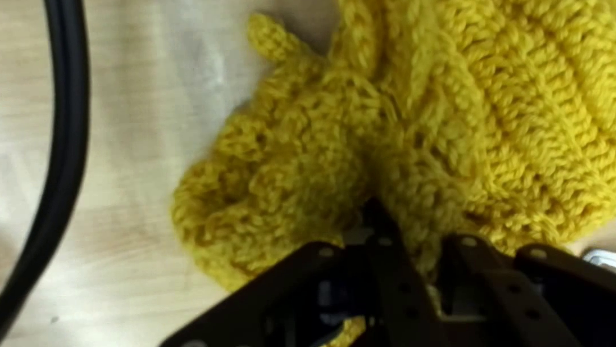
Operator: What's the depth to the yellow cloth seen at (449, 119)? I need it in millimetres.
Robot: 136 millimetres
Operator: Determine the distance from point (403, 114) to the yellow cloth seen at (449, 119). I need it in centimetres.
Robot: 1.6 centimetres
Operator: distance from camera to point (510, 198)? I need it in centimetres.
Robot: 15.2 centimetres
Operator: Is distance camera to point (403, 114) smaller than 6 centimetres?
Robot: Nope
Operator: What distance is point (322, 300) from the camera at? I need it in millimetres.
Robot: 117 millimetres
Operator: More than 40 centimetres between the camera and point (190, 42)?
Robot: Nope
